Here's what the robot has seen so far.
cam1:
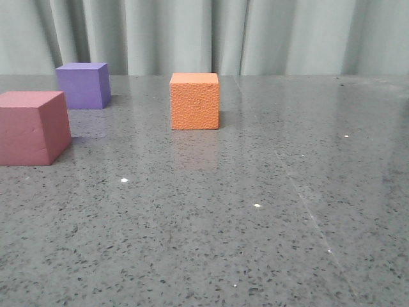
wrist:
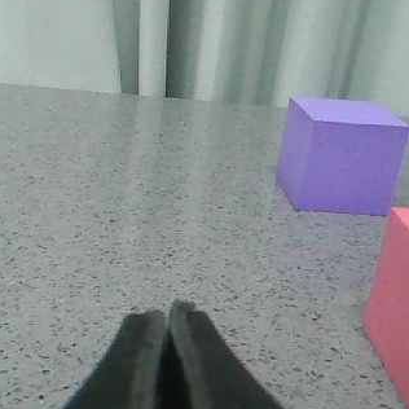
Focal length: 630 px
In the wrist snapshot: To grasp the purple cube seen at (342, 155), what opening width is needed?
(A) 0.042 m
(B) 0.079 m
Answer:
B
